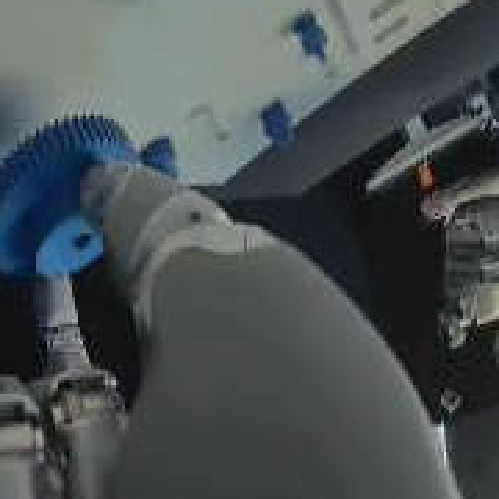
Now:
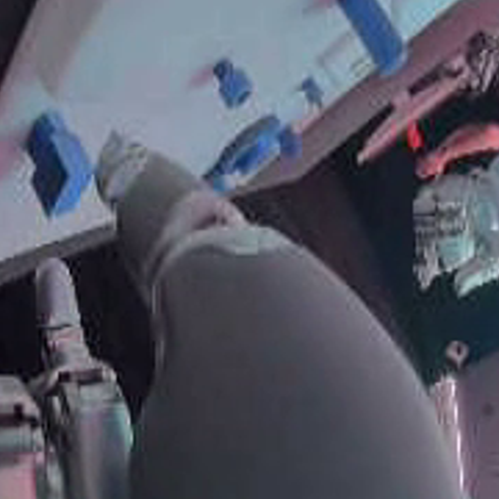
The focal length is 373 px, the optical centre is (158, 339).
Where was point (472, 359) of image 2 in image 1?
[465, 409]
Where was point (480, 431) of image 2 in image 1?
[470, 486]
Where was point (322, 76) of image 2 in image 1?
[326, 22]
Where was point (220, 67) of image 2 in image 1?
out of view
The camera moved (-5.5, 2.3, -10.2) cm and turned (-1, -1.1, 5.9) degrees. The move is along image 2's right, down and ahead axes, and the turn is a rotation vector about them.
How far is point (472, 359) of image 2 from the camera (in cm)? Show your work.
In image 1: (465, 409)
Lens distortion: too large to triangulate
Depth ≈ 213.0 cm
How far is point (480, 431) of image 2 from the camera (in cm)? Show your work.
In image 1: (470, 486)
Lens distortion: too large to triangulate
Depth ≈ 166.0 cm
